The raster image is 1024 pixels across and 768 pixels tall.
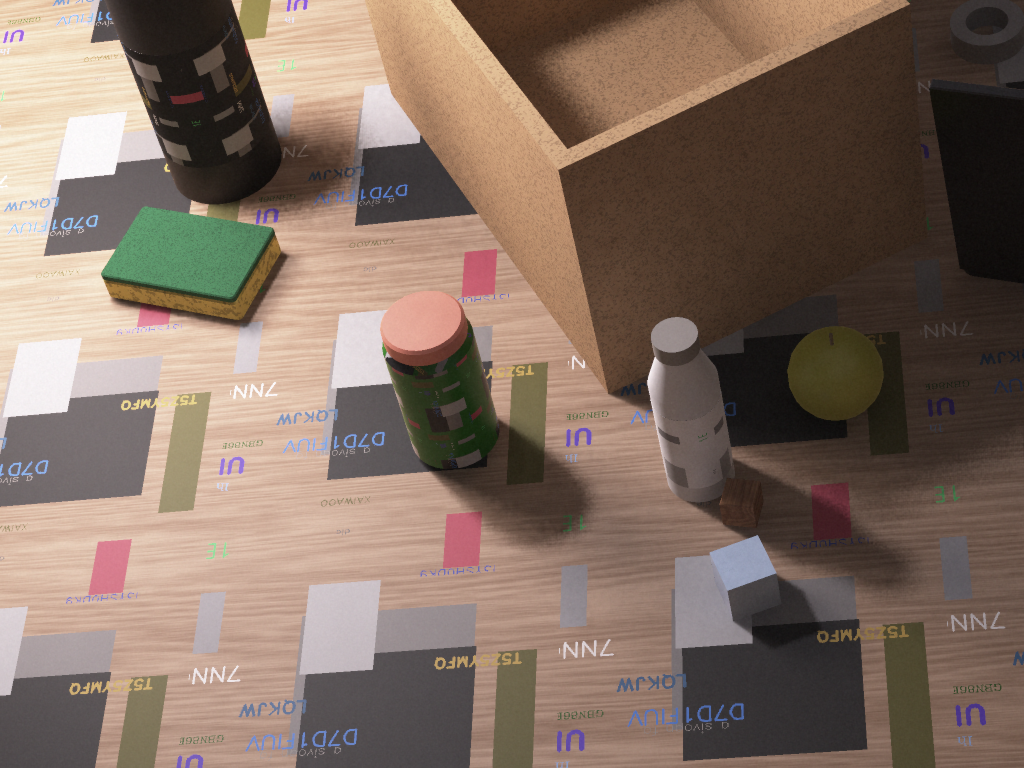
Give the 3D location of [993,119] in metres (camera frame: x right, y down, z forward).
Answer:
(0.305, -0.168, 1.611)

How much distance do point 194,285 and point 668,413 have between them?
16.80 inches

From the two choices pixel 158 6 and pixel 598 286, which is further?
pixel 158 6

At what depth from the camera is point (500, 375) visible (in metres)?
1.804

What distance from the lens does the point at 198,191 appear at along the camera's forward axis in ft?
6.451

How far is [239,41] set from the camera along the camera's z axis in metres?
1.896

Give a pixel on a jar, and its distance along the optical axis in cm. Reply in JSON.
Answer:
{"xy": [439, 379], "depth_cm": 167.8}

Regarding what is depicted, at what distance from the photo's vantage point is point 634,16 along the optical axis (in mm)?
2027

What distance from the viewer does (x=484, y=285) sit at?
186.5 centimetres

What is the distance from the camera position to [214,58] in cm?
187.4

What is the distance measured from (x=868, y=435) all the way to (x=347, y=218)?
0.459 m

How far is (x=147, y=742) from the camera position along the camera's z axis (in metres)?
1.647

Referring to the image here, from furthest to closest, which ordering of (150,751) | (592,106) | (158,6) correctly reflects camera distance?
(592,106) → (158,6) → (150,751)

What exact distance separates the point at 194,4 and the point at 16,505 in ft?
1.253

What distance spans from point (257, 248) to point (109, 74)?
0.964 ft

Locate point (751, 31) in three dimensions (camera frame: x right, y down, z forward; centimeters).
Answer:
(18.2, -26.8, 193.0)

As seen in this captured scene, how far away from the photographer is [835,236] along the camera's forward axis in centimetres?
177.3

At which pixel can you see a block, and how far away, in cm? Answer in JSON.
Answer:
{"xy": [745, 578], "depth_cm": 160.9}
